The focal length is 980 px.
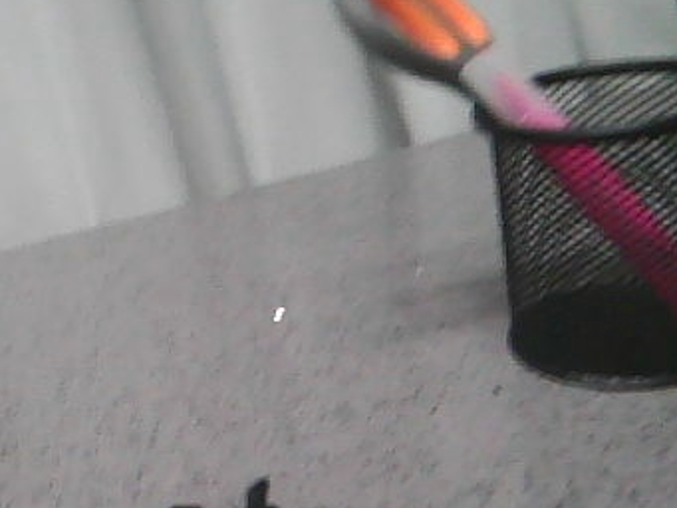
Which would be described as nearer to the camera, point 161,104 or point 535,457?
point 535,457

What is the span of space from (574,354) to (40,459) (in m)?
0.201

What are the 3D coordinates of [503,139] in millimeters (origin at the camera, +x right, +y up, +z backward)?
(54, 38, -338)

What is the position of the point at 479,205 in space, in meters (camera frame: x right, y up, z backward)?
(0.075, 0.026, -0.544)

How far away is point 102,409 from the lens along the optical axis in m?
0.392

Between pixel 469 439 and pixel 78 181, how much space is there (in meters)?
0.346

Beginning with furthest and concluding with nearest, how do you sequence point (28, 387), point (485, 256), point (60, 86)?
1. point (60, 86)
2. point (485, 256)
3. point (28, 387)

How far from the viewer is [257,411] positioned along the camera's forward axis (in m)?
0.372

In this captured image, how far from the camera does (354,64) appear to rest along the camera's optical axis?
0.643m

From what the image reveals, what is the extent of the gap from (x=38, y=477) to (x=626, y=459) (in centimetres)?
20.2

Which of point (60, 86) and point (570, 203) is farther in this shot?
point (60, 86)

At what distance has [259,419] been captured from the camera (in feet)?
1.200

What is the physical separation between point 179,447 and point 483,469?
0.111 m

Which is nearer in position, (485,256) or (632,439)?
(632,439)

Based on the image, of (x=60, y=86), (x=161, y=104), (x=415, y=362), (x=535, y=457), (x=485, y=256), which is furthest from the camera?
(x=161, y=104)

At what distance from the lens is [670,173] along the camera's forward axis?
12.64 inches

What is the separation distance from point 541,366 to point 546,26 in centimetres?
36.0

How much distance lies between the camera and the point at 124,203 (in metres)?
0.605

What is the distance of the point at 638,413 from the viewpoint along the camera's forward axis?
33.4 centimetres

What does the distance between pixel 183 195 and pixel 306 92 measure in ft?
0.335

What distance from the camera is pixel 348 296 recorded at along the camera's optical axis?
1.507 feet

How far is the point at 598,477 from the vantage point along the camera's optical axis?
30.6cm

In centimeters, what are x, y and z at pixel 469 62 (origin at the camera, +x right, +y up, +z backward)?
(4.2, 6.2, -33.2)
